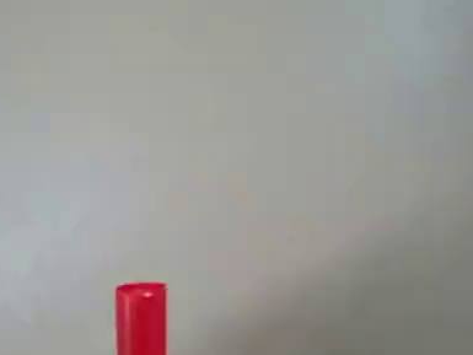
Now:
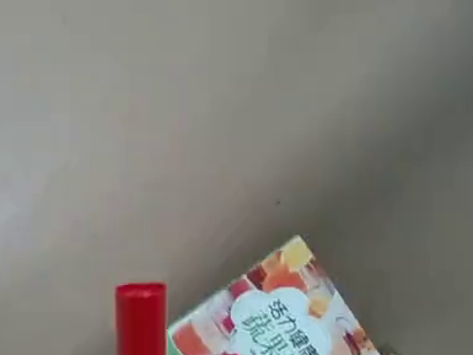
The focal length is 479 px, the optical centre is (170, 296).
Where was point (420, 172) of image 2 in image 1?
out of view
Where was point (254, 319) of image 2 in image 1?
out of view
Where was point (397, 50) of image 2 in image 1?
out of view
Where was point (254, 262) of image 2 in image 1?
out of view
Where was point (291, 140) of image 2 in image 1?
out of view
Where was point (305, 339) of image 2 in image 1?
out of view
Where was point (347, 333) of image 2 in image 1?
out of view
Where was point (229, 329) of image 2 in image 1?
out of view
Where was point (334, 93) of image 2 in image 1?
out of view
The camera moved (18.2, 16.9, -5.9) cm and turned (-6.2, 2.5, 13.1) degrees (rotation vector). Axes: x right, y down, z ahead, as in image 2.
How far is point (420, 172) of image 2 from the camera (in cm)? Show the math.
Match in image 1: out of view, so can't triangulate
Estimated depth ≈ 52.4 cm
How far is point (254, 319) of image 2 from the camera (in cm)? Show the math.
Match in image 1: out of view, so can't triangulate
Estimated depth ≈ 52.7 cm
